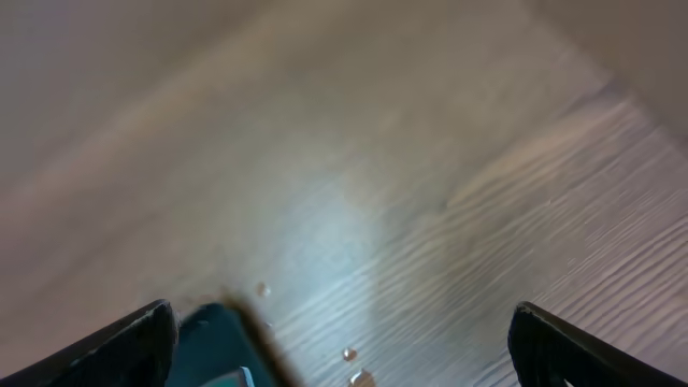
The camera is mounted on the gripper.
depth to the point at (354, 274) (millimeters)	393
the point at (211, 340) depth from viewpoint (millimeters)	392
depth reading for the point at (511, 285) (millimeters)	371
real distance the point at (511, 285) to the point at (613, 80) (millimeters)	271
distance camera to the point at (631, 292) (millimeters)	357
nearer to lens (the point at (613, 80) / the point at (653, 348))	point at (653, 348)
